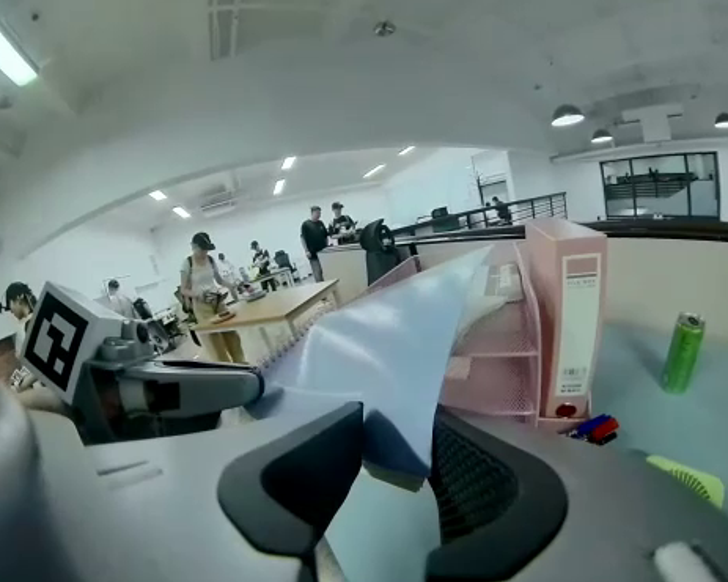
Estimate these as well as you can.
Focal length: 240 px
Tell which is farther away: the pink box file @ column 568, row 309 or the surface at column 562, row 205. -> That's the surface at column 562, row 205.
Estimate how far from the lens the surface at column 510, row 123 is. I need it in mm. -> It's roughly 3347 millimeters from the lens.
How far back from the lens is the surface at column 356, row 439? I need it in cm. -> 9.5 centimeters.
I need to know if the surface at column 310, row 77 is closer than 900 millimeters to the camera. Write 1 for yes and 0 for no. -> 0
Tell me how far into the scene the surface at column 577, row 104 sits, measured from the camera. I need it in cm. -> 260.0 centimeters from the camera.
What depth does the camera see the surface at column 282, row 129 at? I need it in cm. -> Around 226.1 centimeters.
